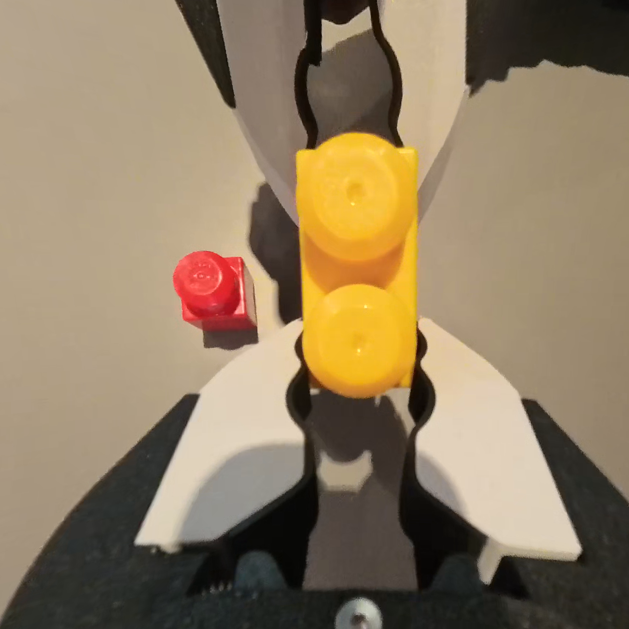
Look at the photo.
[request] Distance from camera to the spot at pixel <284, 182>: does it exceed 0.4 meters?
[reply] No
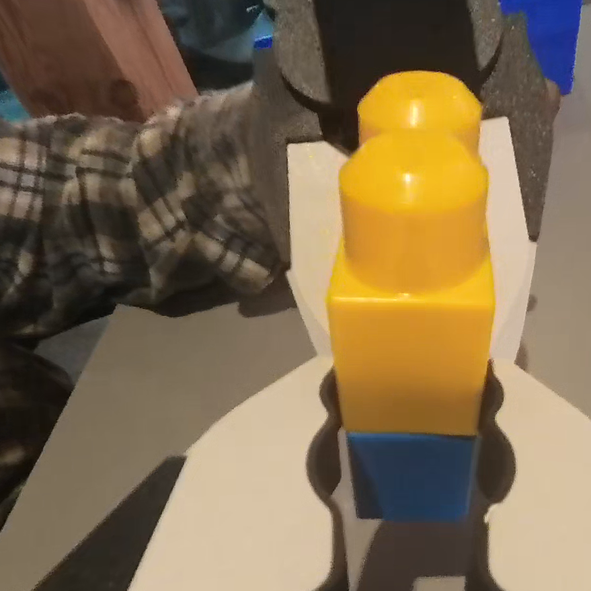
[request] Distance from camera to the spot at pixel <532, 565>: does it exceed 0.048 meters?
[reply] Yes
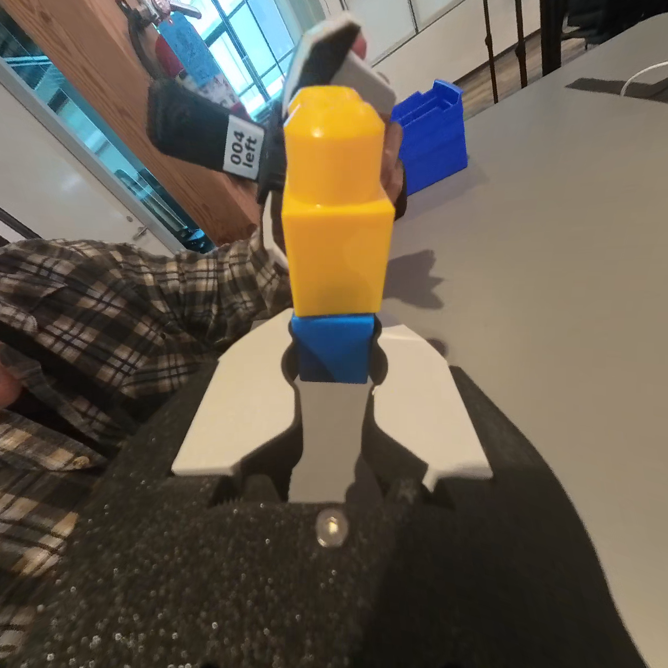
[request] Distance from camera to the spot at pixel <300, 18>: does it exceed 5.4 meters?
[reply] No
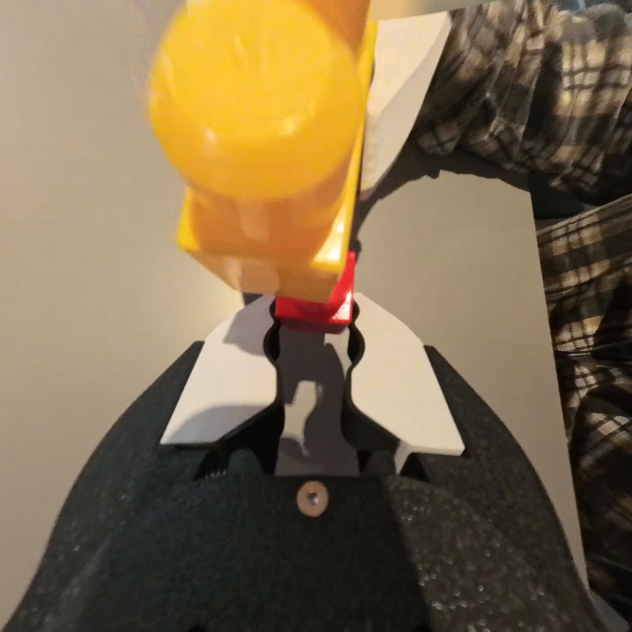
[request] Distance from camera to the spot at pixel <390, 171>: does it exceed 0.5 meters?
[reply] No
